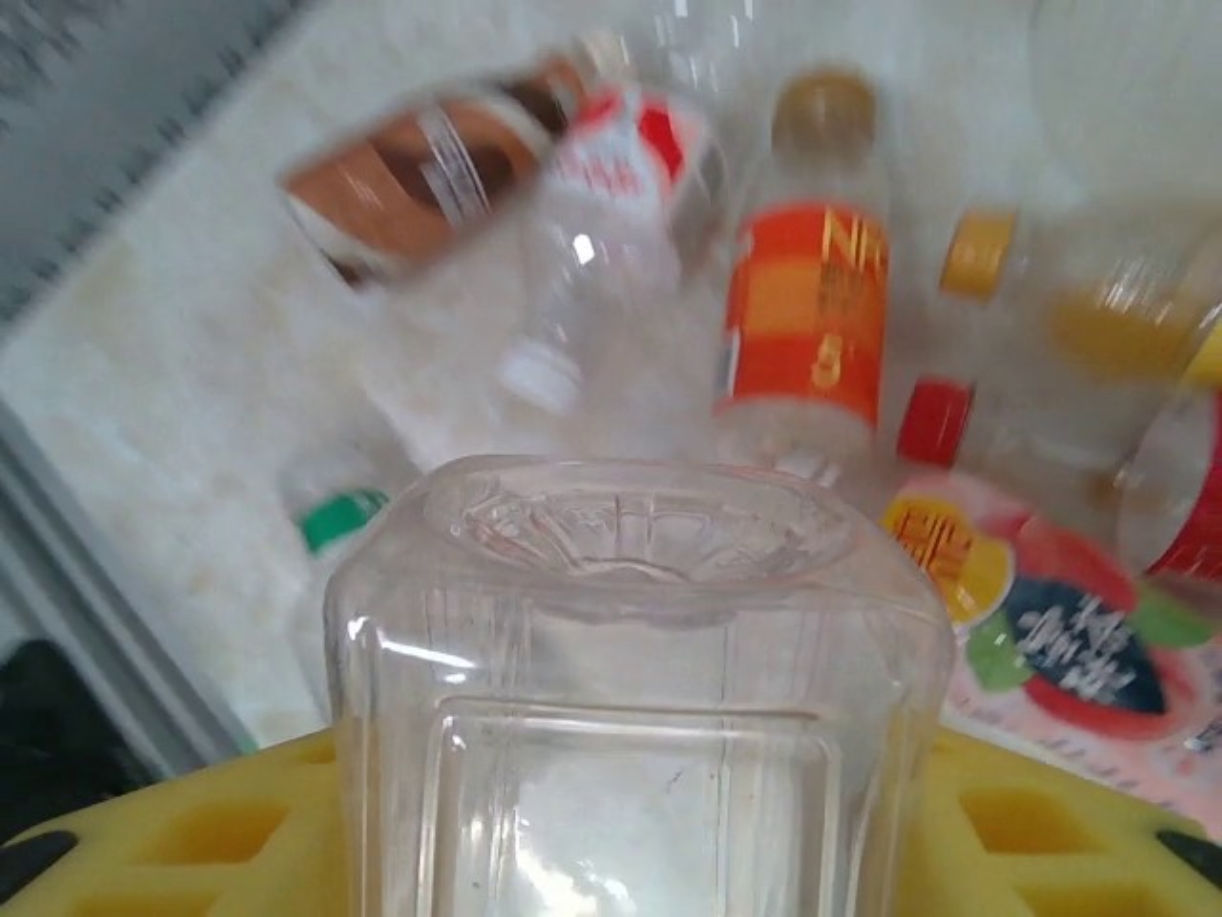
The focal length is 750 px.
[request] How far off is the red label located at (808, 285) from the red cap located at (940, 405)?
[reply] My estimate is 6.0 cm.
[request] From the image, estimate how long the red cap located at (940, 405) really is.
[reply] 2.9 cm end to end.
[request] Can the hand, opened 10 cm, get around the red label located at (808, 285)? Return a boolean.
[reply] true
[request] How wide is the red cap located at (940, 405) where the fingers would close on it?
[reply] About 1.9 cm, judging by the image.
